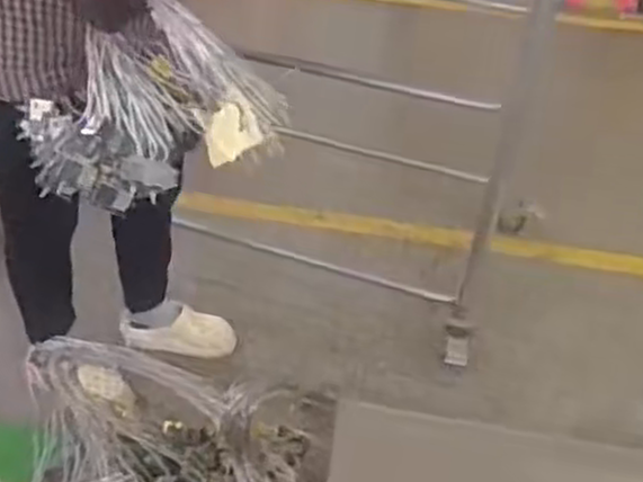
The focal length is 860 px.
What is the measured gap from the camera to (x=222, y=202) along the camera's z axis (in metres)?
2.127

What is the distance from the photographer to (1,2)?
1.169 meters

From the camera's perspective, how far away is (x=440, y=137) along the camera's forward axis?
2239 mm

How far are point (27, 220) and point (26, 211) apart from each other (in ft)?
0.057

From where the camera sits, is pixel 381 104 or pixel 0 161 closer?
pixel 0 161

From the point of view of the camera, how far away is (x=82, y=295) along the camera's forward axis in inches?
65.64

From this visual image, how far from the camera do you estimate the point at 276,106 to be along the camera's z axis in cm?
119.5

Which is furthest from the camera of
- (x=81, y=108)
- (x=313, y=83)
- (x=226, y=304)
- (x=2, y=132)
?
(x=313, y=83)

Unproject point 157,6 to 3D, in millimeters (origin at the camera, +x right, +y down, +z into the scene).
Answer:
(-220, -311, 1125)

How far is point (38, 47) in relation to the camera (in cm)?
120.5

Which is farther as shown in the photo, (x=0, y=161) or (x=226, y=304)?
(x=226, y=304)

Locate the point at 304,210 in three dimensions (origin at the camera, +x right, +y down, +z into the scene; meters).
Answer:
(-0.049, -0.080, 2.241)

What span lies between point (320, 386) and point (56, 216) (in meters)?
0.656

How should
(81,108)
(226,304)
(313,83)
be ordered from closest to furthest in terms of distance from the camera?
(81,108), (226,304), (313,83)

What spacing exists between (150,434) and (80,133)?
0.599 metres

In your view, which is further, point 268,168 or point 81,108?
point 268,168

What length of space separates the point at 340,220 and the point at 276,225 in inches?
7.02

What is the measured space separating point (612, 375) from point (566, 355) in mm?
109

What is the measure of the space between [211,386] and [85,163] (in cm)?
44.8

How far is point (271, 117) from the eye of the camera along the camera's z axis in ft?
3.918

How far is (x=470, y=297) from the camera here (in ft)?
6.212

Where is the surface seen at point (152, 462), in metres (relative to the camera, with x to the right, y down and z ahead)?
(-0.290, 0.377, 1.449)

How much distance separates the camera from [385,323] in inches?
80.48
